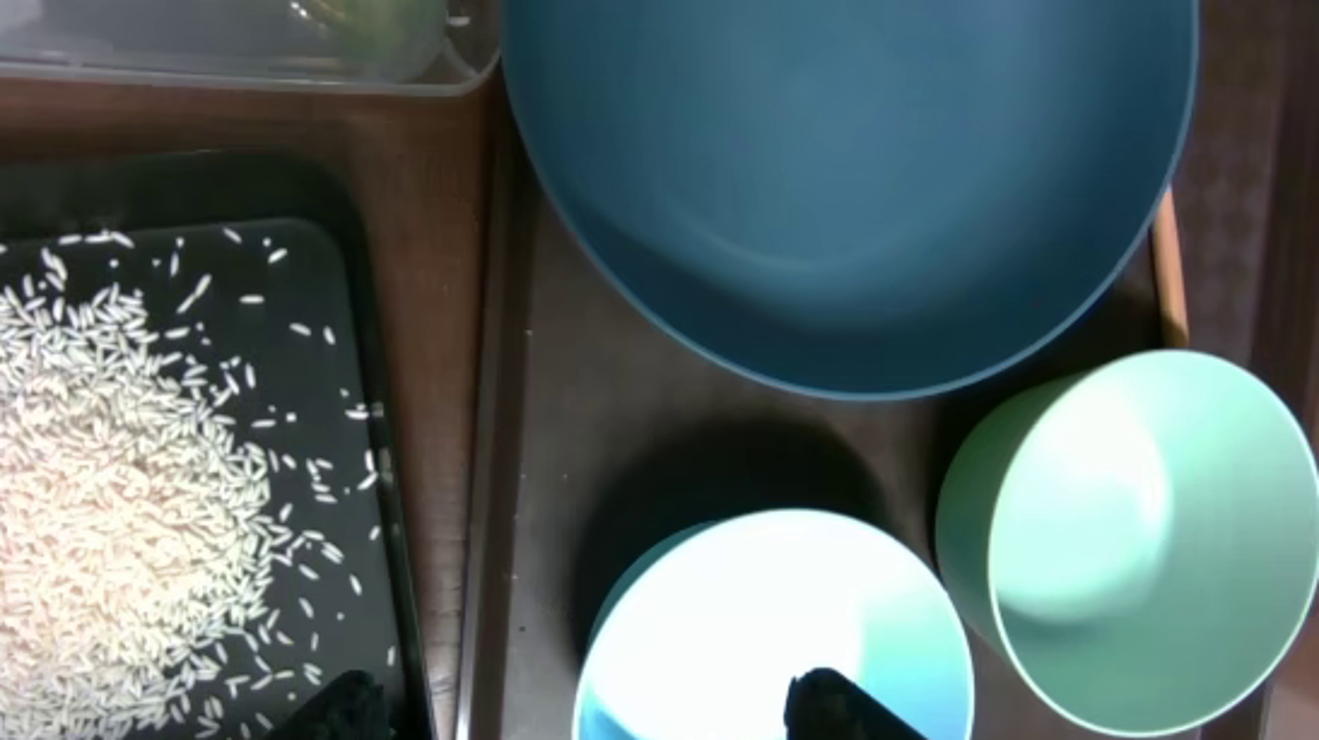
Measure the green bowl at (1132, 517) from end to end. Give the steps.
Real size ≈ 11.5 cm
Endpoints: (1011, 400), (1276, 664)
Size in the image = √((1276 - 1011)² + (664 - 400)²) = 374 px
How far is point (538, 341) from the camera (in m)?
0.24
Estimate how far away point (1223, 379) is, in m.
0.24
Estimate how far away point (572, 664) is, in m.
0.26
